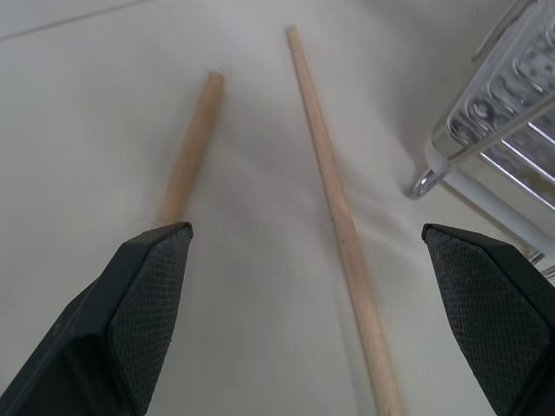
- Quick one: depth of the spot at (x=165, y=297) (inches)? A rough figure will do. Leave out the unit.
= 3
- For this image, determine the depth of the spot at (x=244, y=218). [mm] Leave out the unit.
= 127
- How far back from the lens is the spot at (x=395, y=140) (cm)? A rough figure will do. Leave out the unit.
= 15
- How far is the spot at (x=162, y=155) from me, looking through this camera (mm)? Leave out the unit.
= 130
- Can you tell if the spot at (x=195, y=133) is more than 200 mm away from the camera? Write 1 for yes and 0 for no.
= 0
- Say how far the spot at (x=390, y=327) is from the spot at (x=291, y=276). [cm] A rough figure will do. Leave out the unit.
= 4
